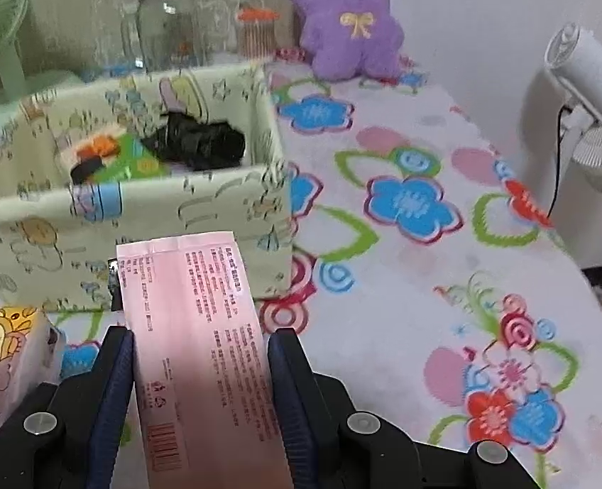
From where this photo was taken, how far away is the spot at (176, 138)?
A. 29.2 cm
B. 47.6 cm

A. 29.2 cm

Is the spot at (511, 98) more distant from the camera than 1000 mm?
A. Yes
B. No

B. No

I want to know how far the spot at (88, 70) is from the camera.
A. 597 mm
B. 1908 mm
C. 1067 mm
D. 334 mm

A. 597 mm

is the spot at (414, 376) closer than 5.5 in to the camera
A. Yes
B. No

B. No

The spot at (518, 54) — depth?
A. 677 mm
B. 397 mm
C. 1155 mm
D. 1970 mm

A. 677 mm

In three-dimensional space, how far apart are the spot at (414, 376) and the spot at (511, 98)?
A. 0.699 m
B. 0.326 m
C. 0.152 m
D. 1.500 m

A. 0.699 m

